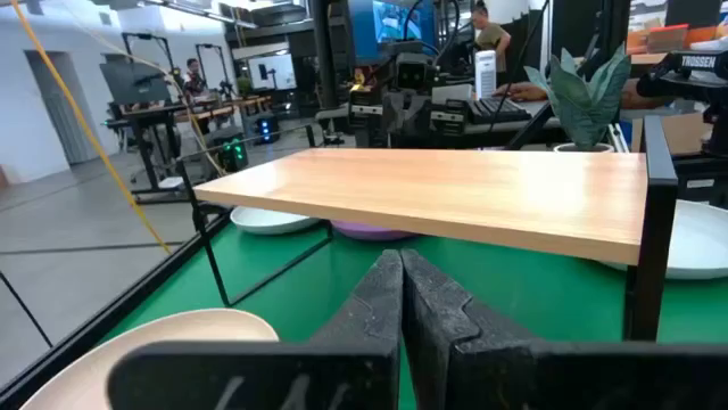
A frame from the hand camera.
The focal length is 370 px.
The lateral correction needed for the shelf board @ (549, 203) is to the right.
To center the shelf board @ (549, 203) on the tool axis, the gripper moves 10.7cm to the right and 2.2cm down.
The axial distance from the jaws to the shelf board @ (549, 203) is 12.6cm.
